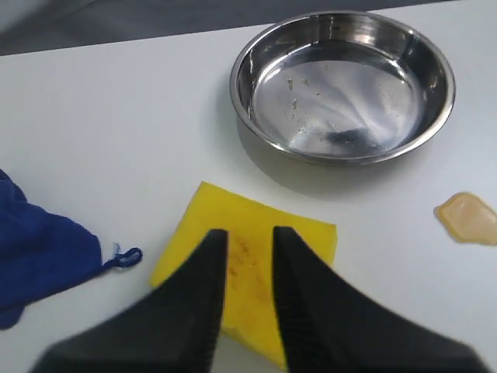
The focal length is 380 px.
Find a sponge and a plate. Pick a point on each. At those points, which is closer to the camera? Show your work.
Sponge: at (250, 252), depth ≈ 29.3 cm
Plate: at (342, 86), depth ≈ 47.0 cm
Depths: 29.3 < 47.0
Answer: sponge
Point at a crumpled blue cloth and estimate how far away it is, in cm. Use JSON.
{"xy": [39, 257], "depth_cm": 37.3}
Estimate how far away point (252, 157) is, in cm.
42.1
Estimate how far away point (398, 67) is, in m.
0.470
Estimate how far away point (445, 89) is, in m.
0.396
